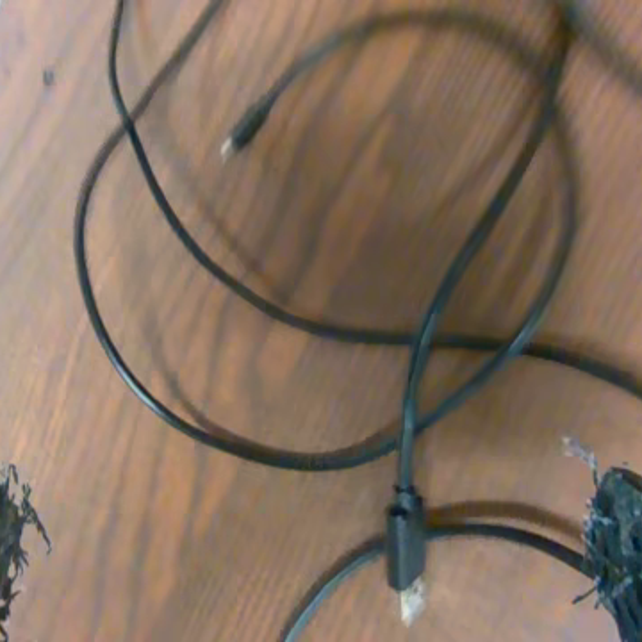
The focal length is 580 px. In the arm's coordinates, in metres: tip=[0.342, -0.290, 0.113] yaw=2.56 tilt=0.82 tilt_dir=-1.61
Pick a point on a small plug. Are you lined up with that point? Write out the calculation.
Small plug: at (407, 509)
Where the gripper would land if lowered straight down: (458, 497)
Offset right in the picture ≈ -0.016 m
Offset up in the picture ≈ -0.003 m
Picture right, in the arm's axes = (cos(yaw), sin(yaw)) = (cos(2.56), sin(2.56)) = (-0.836, 0.549)
Picture up, in the arm's axes = (-sin(yaw), cos(yaw)) = (-0.549, -0.836)
Move = offset right * picture right + offset up * picture up = -0.016 * (-0.836, 0.549) + (-0.003) * (-0.549, -0.836) = (0.015, -0.006) m
Target = tip + move = (0.342, -0.290) + (0.015, -0.006) = (0.357, -0.296) m
Length of the move = sqrt(0.015^2 + (-0.006)^2) = 0.016 m
Lined up (within 0.02 m)? 0.016 < 0.02, so yes
